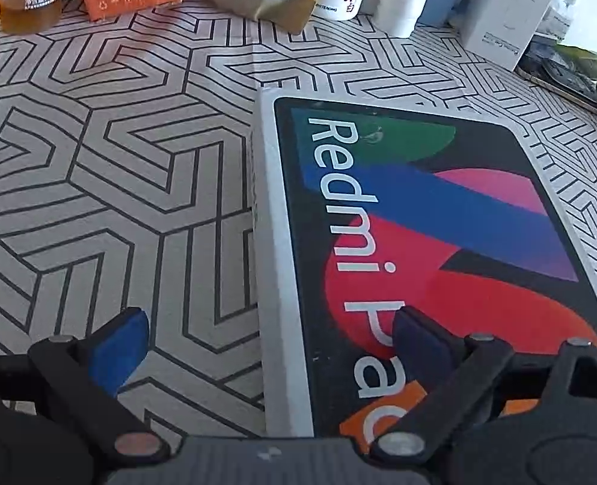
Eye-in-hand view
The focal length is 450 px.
Input: does pixel (87, 353) sit closer to the lens than pixel (487, 265) does
Reply YES or NO.
Output: YES
Input: Taking depth into account, what's the distance between pixel (435, 103) and pixel (266, 235)? Roughly is fine.
Output: around 254 mm
Input: At which pixel can you see a flat Redmi Pad box, and how far away, in mm?
Output: (430, 223), 190 mm
